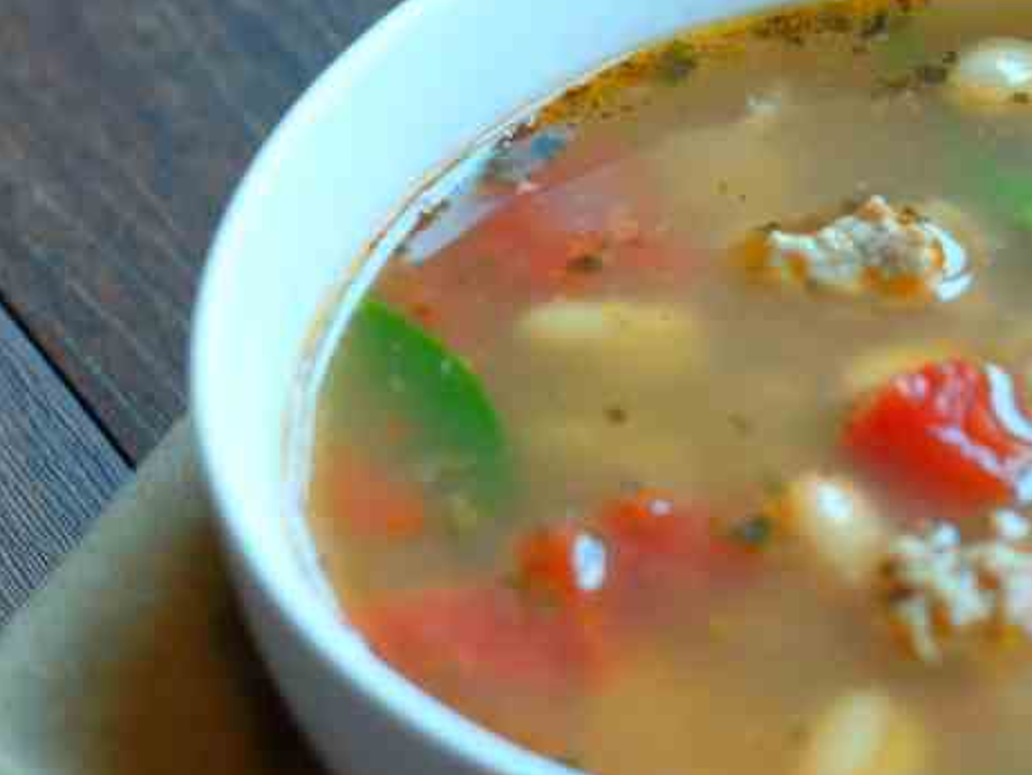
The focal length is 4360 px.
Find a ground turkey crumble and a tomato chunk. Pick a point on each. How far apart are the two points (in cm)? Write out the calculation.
Ground turkey crumble: pixel (865, 256), depth ≈ 39.7 cm
Tomato chunk: pixel (547, 247), depth ≈ 40.2 cm
Offset in the image plane ≈ 2.9 cm
Depth offset = 40.2 - 39.7 = 0.5 cm
Straight-line distance = √(offset in the image plane² + depth offset²) = √(2.9² + 0.5²) = 2.9 cm
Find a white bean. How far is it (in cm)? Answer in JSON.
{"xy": [618, 334], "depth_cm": 39.0}
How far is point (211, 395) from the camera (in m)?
0.359
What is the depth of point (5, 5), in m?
0.486
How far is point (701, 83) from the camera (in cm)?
41.9
